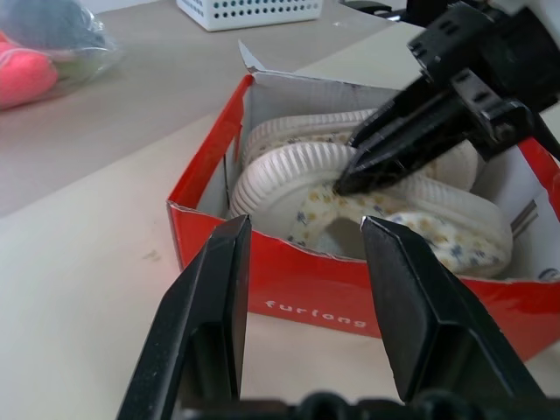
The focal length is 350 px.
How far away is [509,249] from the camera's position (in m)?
0.174

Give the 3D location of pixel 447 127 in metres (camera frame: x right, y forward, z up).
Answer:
(0.076, 0.154, 0.037)

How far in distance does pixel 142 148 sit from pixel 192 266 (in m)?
0.247

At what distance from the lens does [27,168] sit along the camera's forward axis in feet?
0.858

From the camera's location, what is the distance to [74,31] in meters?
0.311

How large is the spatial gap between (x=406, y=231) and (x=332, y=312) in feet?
0.319

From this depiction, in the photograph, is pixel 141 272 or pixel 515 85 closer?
pixel 515 85

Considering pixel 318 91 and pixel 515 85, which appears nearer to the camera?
pixel 515 85

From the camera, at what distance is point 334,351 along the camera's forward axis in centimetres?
17.5

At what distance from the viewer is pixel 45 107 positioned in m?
0.325

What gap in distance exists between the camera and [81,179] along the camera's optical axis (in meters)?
0.257

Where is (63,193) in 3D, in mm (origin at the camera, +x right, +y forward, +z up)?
(-154, 245, 12)

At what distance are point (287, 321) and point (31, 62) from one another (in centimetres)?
30.4

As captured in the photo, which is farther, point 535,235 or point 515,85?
point 535,235

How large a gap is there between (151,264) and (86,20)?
25.9cm

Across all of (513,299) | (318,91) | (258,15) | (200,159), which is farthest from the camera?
(258,15)

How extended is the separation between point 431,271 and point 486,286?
0.087 metres

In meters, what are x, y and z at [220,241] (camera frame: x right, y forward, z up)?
(-0.013, 0.078, -0.007)

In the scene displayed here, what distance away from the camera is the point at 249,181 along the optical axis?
0.187 meters

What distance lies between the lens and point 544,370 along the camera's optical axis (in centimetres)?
17.5

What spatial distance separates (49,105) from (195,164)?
10.03 inches

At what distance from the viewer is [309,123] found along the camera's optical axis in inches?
9.00

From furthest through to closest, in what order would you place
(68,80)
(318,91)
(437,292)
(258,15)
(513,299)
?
(258,15)
(68,80)
(318,91)
(513,299)
(437,292)
